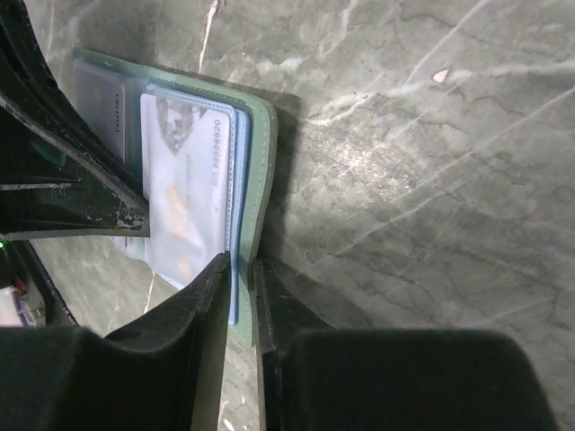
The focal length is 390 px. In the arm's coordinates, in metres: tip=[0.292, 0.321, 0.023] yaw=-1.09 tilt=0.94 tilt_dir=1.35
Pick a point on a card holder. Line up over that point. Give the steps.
Card holder: at (171, 120)
Spot straight below the gripper: (257, 255)
Offset right in the picture ≈ -0.034 m
Offset up in the picture ≈ 0.051 m
Picture right, in the arm's axes = (cos(yaw), sin(yaw)) = (cos(-1.09), sin(-1.09)) = (0.462, -0.887)
Picture up, in the arm's axes = (-sin(yaw), cos(yaw)) = (0.887, 0.462)
Move = offset right × picture right + offset up × picture up = -0.034 × (0.462, -0.887) + 0.051 × (0.887, 0.462) = (0.030, 0.054) m
Target = tip + move = (0.292, 0.321) + (0.030, 0.054) = (0.322, 0.375) m
Distance to move = √(0.030² + 0.054²) = 0.062 m
Lined up already (within 0.02 m)? 0.062 ≥ 0.02, so no
